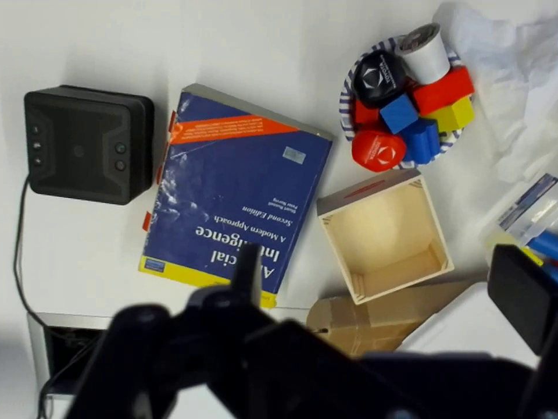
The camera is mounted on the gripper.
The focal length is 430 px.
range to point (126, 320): 0.106 m
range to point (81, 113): 0.456 m
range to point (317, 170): 0.514 m
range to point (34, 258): 0.593 m
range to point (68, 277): 0.603 m
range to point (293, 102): 0.530 m
